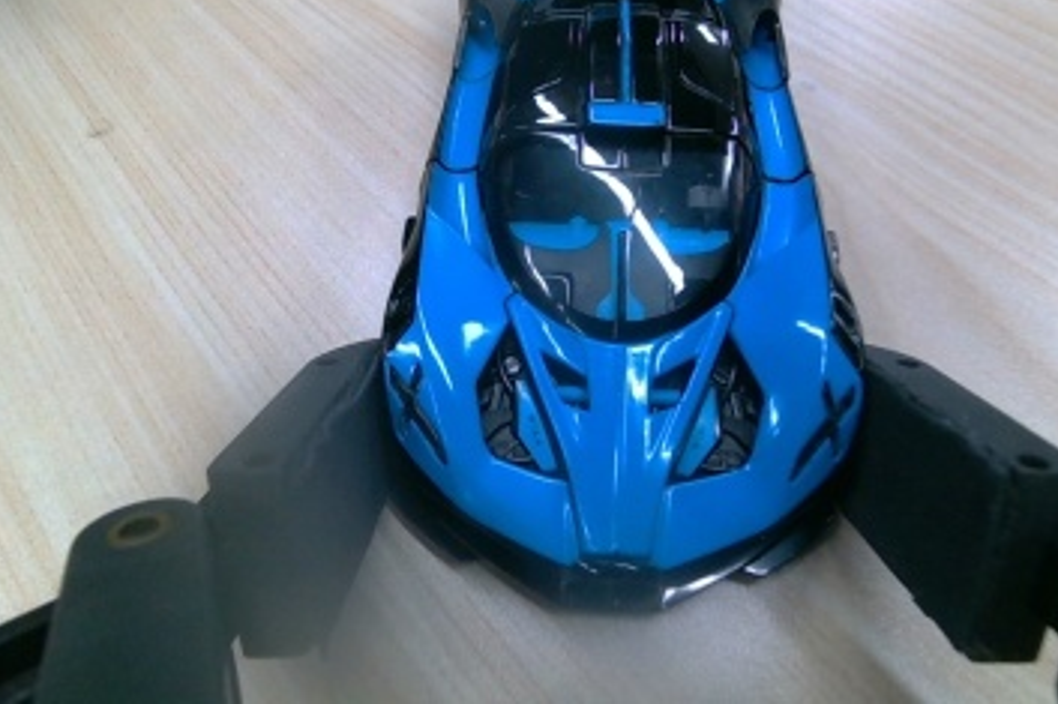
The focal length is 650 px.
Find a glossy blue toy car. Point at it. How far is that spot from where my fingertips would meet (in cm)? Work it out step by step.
Where the fingertips would meet: pixel (602, 381), depth ≈ 11.2 cm
Glossy blue toy car: pixel (624, 331), depth ≈ 8.0 cm
Forward = object depth - fingertip depth = 8.0 - 11.2 = -3.2 cm
Right of the fingertips ≈ 0.0 cm
Down from the fingertips ≈ -0.8 cm
Straight-line distance = sqrt(forward^2 + right^2 + down^2) = sqrt((-3.2)^2 + 0.0^2 + (-0.8)^2) = 3.3 cm
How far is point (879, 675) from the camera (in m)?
0.089
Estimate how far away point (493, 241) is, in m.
0.086
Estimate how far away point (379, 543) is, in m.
0.098
